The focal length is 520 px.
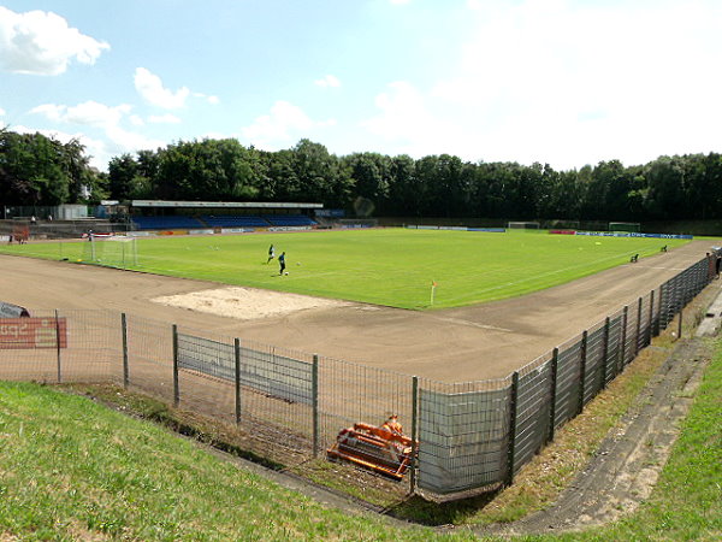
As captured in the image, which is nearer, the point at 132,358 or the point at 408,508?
the point at 408,508

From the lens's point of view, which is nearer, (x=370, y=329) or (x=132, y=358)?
(x=132, y=358)

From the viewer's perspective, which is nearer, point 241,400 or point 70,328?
point 241,400

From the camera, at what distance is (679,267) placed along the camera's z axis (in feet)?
152

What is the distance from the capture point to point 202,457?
9664 mm

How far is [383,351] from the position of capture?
1852cm

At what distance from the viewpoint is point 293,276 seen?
36.7 metres

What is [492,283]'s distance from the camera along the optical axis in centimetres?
3456

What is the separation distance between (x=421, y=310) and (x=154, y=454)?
58.9 feet

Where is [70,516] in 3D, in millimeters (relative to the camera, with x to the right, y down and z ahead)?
(-3138, 2644, 5648)

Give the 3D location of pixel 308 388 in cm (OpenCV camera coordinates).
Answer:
(-109, 244, 1090)

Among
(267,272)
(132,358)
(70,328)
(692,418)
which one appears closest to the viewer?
(692,418)

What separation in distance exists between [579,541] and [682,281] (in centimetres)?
2237

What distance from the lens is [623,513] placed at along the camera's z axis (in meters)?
8.38

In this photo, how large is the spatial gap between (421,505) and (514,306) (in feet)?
64.0

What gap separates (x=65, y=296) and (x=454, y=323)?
69.5 feet

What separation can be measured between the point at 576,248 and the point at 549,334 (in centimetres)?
4884

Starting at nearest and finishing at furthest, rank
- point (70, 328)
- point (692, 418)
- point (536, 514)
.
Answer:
point (536, 514)
point (692, 418)
point (70, 328)

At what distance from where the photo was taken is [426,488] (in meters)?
8.92

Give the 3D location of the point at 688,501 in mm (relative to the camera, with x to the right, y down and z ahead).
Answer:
(5040, 3542, 8039)

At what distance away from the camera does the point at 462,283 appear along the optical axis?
113ft

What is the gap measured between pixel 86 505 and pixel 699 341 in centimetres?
2147

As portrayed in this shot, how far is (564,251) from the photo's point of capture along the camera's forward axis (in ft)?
203
